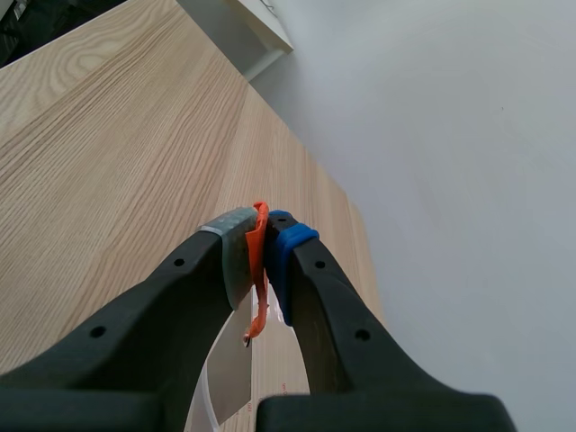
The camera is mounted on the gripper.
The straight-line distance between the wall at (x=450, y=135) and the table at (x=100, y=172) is 900 mm.
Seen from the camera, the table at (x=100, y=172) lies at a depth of 276 mm.
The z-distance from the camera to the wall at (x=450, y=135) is 944 mm.
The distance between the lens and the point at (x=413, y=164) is 993 mm.
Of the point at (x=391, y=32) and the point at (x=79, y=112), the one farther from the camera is the point at (x=391, y=32).
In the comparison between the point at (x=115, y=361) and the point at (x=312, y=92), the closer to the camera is the point at (x=115, y=361).
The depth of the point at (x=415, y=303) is 1004 mm.
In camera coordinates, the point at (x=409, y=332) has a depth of 1014 mm.
